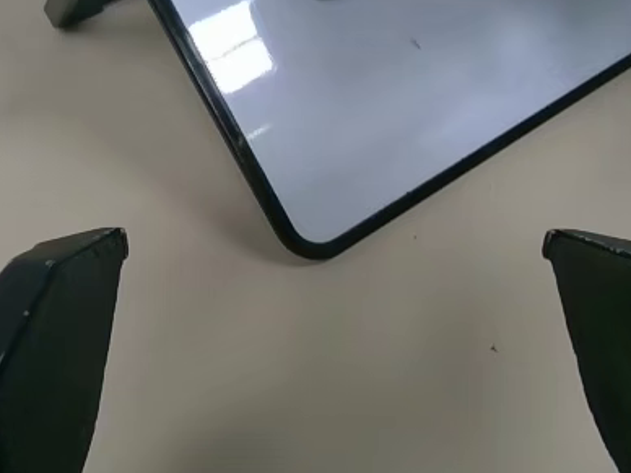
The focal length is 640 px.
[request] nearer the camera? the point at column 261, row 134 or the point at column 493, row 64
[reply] The point at column 261, row 134.
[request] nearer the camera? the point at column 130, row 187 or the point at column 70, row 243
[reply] The point at column 70, row 243.
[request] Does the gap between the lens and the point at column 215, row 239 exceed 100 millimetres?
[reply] Yes.
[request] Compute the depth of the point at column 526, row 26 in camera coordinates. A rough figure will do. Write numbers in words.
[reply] Two hundred twelve millimetres.
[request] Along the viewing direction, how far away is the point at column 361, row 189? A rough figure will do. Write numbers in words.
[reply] One hundred eighty-eight millimetres.
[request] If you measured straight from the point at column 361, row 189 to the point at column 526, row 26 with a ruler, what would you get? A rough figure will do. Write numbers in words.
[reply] Eighty-three millimetres.
